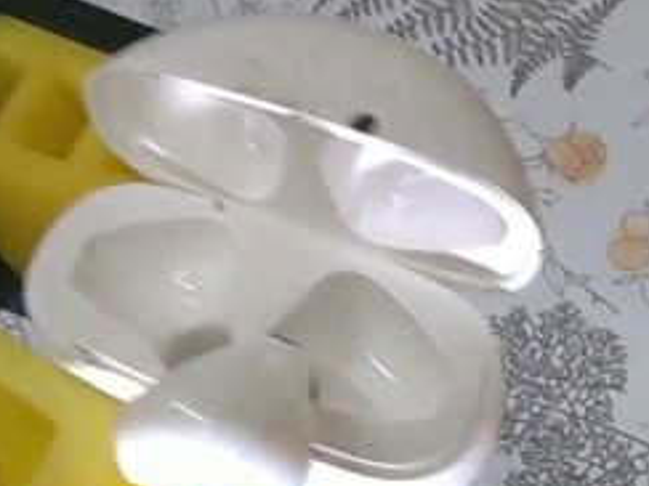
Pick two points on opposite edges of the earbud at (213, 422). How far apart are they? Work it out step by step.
Physical size ≈ 1.6 cm
Endpoints: (118, 422), (309, 422)
Apparent size = 309 − 118 = 191 px
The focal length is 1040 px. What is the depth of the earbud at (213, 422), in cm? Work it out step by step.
Distance from the camera = focal length × physical size ÷ apparent size = 1040 × 1.6 ÷ 191 = 8.7 cm
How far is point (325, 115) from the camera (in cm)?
9.3
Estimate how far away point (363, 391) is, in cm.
9.5
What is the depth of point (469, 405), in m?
0.10
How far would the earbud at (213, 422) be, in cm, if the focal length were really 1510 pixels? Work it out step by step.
Distance from the camera = focal length × physical size ÷ apparent size = 1510 × 1.6 ÷ 191 = 12.6 cm
